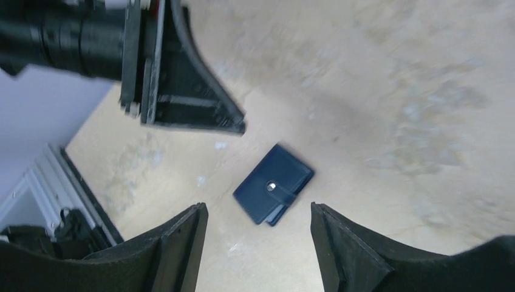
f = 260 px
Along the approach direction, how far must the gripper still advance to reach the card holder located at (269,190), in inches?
5.4 in

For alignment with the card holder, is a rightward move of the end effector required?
yes

